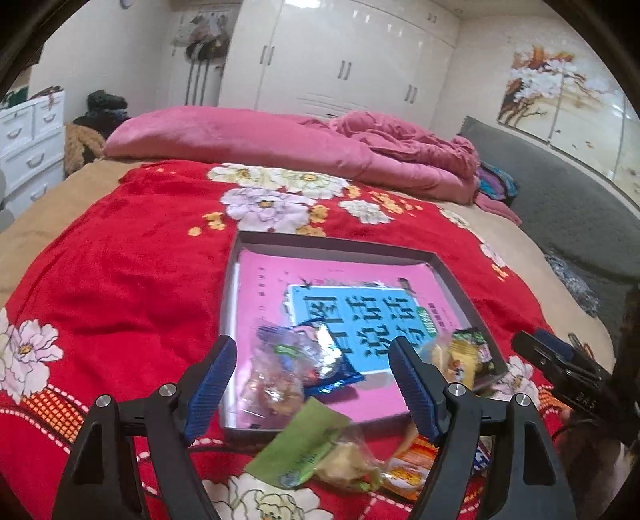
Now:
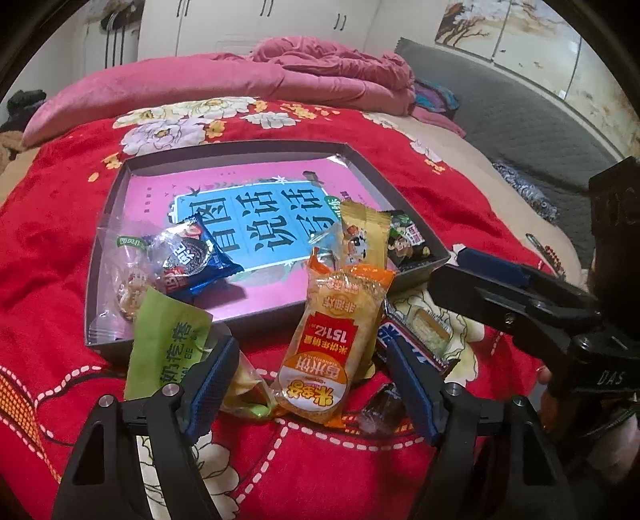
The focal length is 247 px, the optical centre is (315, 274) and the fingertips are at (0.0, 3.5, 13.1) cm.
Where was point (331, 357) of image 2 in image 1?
[429, 453]
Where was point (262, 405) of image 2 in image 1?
[365, 482]
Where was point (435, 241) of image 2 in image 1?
[499, 357]
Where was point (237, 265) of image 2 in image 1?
[359, 374]
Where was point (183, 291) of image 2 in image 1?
[312, 388]
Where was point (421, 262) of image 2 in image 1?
[486, 375]
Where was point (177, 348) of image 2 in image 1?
[320, 442]
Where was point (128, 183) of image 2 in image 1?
[238, 255]
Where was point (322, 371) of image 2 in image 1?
[420, 462]
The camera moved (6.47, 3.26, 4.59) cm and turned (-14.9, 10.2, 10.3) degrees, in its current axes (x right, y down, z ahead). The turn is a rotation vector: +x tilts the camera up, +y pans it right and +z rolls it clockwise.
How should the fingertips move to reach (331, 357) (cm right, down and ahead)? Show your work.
Match in image 1: (429, 453)
Lens distortion: too large to triangulate
Estimated depth ≈ 12.2 cm
Right of the camera ≈ 0.8 cm
Down from the camera ≈ 4.3 cm
From the fingertips = (right, down, depth) - fingertips = (0.8, 4.3, 12.2) - (0.0, 3.5, 13.1) = (0.8, 0.8, -0.9) cm
Between the fingers? yes
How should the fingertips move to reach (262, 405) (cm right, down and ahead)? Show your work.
Match in image 1: (365, 482)
Lens distortion: too large to triangulate
Estimated depth ≈ 12.5 cm
Right of the camera ≈ -3.0 cm
Down from the camera ≈ 7.5 cm
From the fingertips = (right, down, depth) - fingertips = (-3.0, 7.5, 12.5) - (0.0, 3.5, 13.1) = (-3.0, 4.0, -0.6) cm
Between the fingers? no
